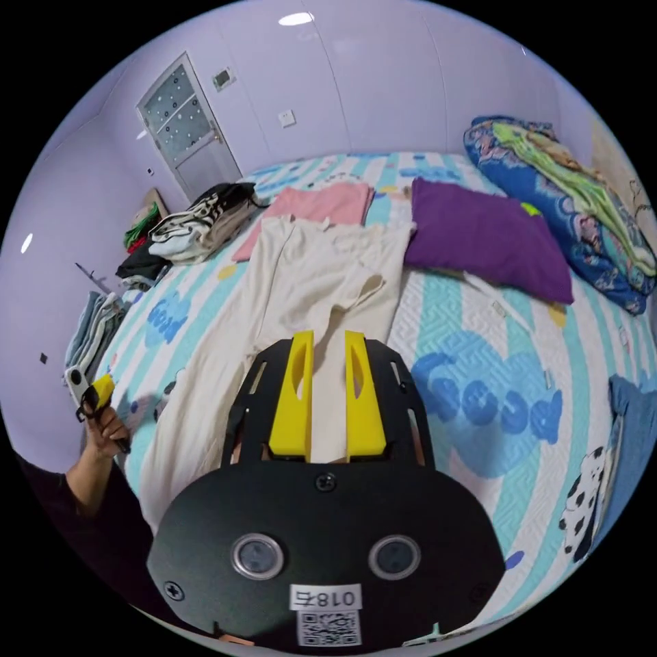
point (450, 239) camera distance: 26.1 centimeters
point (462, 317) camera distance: 24.8 centimeters
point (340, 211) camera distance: 42.6 centimeters
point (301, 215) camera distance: 45.0 centimeters
